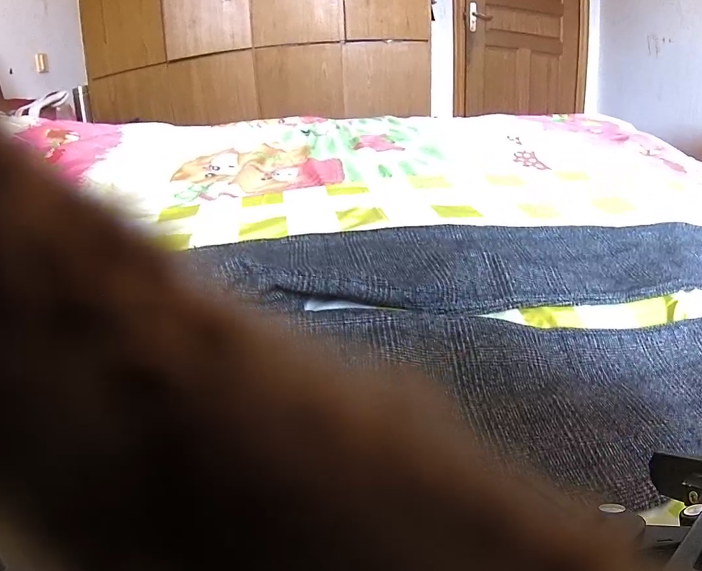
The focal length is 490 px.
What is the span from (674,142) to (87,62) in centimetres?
290.3

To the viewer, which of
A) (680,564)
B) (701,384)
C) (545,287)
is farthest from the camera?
(545,287)

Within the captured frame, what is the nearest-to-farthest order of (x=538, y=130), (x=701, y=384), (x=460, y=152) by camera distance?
1. (x=701, y=384)
2. (x=460, y=152)
3. (x=538, y=130)

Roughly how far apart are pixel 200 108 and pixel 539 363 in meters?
2.221

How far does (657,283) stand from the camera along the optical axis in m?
0.334

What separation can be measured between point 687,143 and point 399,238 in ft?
7.681

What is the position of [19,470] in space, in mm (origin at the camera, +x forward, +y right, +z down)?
(63, -56, 29)

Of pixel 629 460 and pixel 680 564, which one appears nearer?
pixel 680 564

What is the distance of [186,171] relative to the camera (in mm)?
714

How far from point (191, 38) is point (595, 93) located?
2389mm

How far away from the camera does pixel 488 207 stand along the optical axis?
488 millimetres

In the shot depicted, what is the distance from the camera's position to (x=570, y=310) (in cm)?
31.0

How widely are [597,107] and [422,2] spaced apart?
143.8 centimetres

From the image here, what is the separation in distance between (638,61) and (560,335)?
277.4cm

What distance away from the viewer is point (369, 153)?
72.1 centimetres

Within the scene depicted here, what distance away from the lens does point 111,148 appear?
1.039m

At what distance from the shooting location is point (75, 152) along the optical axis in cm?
101.0

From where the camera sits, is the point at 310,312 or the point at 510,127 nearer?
the point at 310,312

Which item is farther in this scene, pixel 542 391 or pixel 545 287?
pixel 545 287

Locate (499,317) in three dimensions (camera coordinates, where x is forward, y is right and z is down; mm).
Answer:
(302, 95, 19)

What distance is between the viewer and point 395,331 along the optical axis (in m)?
0.277

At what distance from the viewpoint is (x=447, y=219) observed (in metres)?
0.455

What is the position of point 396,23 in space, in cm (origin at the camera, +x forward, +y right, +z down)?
(204.1, 20.5, -123.4)
